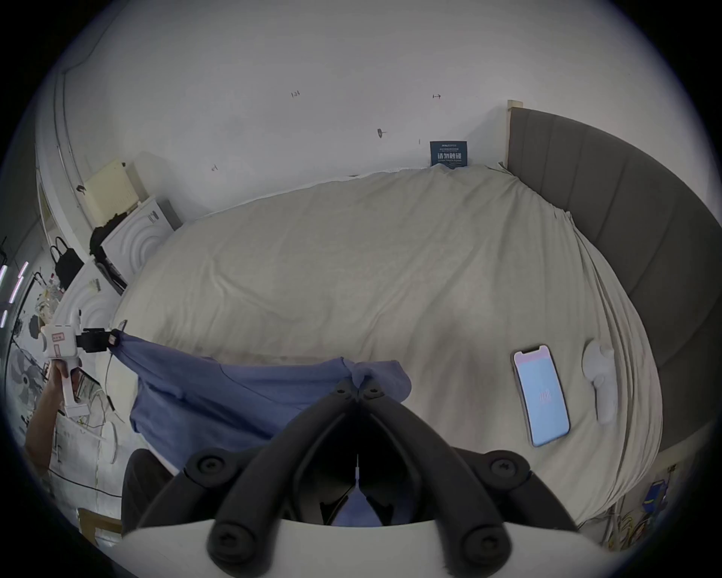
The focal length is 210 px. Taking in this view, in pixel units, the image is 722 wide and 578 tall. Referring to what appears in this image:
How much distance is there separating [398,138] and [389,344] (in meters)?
0.921

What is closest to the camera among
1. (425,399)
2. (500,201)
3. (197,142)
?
(425,399)

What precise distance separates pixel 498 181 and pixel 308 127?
2.797 feet

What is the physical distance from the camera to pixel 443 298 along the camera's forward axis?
34.3 cm

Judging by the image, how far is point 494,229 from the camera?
1.377 ft

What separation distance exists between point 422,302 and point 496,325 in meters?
0.129

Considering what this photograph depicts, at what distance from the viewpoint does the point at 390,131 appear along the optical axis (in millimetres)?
784

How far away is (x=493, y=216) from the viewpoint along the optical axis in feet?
1.494

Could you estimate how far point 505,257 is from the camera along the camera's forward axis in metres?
0.364

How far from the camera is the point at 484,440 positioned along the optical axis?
7.62 inches

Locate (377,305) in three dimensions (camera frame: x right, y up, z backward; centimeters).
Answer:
(2.9, -2.7, -36.6)

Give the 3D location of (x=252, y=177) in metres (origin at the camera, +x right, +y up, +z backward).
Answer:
(-0.618, 0.637, -1.001)

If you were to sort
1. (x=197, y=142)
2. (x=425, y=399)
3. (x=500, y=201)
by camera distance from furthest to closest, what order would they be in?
(x=197, y=142) > (x=500, y=201) > (x=425, y=399)

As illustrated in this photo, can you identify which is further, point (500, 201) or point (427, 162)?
point (427, 162)

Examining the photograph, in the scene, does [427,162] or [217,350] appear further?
[427,162]

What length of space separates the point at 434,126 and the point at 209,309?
1088 mm

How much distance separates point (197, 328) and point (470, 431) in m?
0.580

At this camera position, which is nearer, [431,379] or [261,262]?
[431,379]

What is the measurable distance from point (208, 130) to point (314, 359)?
4.443 feet

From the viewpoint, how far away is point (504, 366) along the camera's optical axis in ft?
0.813

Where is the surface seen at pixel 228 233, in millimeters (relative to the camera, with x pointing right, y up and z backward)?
(-529, 222, -728)

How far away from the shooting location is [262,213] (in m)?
0.780

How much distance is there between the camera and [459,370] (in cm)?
26.5
